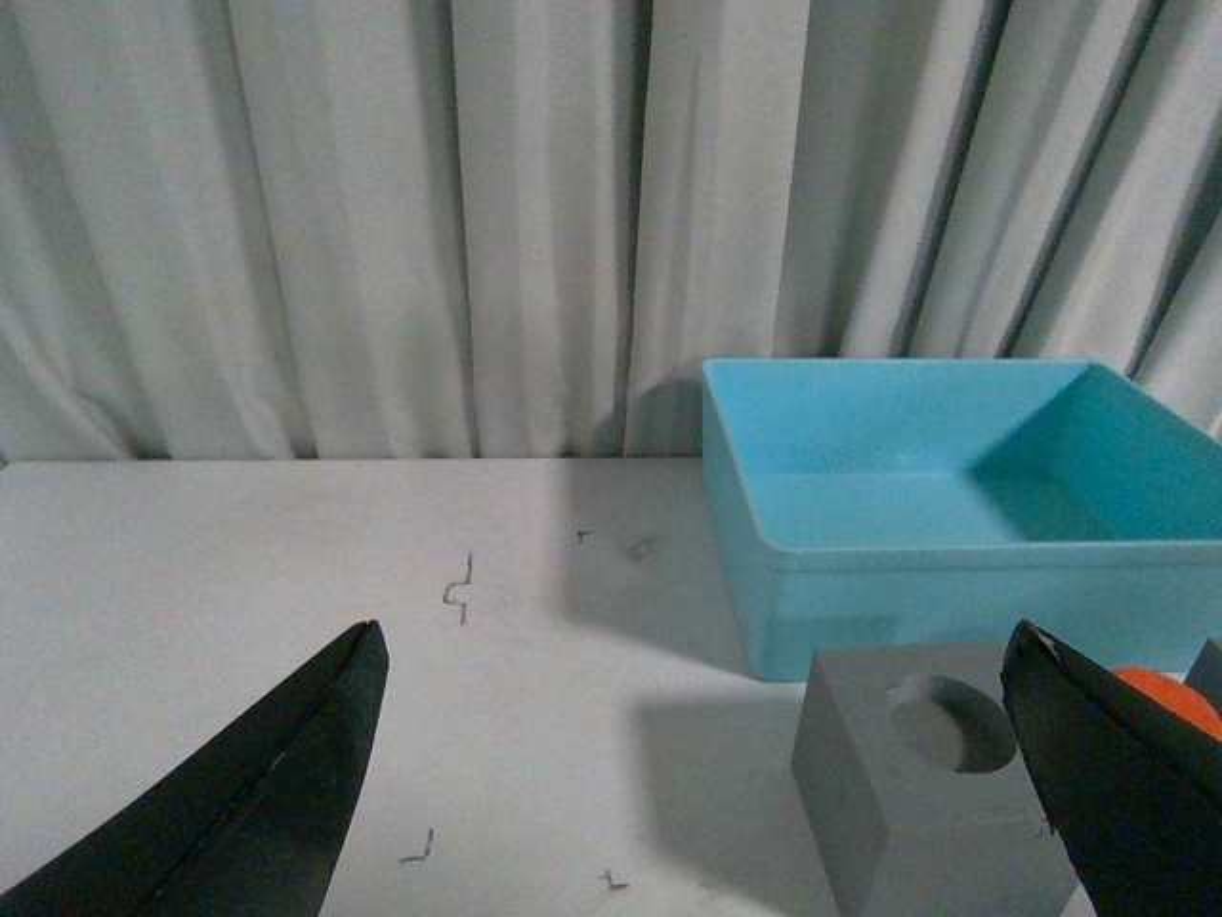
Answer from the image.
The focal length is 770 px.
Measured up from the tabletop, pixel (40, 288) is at 152 millimeters.
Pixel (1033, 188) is 225 millimeters above the tabletop.
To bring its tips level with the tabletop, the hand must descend 263 millimeters.
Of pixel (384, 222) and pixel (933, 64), pixel (384, 222) is lower.
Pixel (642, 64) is 298 millimeters above the tabletop.
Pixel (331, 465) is 0 millimeters above the tabletop.
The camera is 335 millimeters above the tabletop.
